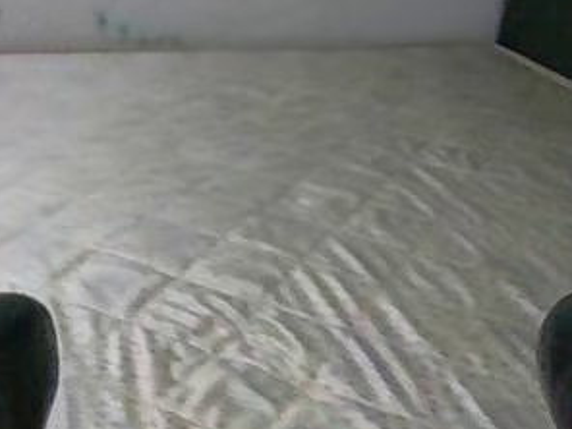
How far into the scene is the spot at (250, 370), counting from the camera? I need it in centimeters.

66.1 cm

depth of the spot at (14, 225)
I need it in centimeters.

84.0 cm

I want to know how far the spot at (337, 406) is from the camera. I need it in centimeters.

62.8 cm

Estimate depth: the spot at (124, 145). I need it in centimeters.

105.1 cm

Measure the spot at (337, 406) to the spot at (14, 225), straight line. I need it in centimeters.

42.2 cm

What's the z-distance of the spot at (435, 136) from the camera? I need it in centimeters.

120.1 cm

How far off is the spot at (250, 370) from the spot at (343, 254)? I need it in centimeters.

23.2 cm

What's the range from the camera to the spot at (39, 190)? I need it in centimeters.

91.4 cm

